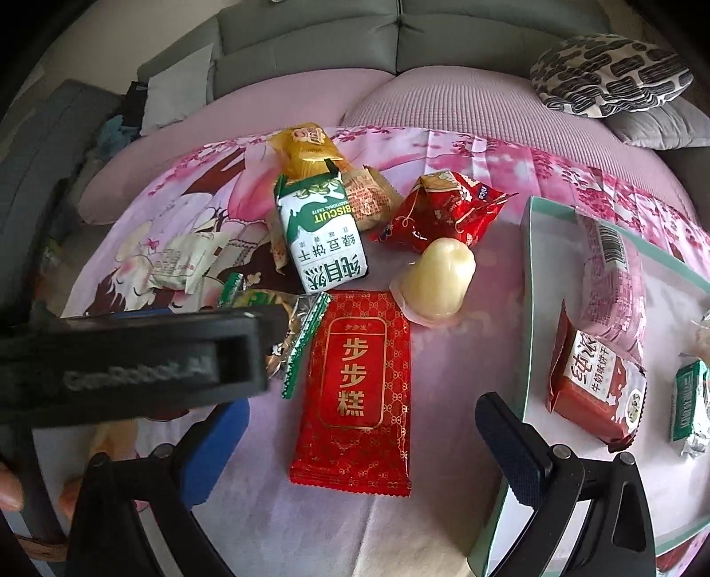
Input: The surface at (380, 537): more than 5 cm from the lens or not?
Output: Yes
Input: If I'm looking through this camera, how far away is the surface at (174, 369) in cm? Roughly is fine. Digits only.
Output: 5
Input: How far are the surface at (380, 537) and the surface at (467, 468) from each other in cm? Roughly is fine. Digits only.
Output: 6
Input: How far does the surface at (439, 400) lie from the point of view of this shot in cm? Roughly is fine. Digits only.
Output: 13
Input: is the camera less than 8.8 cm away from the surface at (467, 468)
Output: No
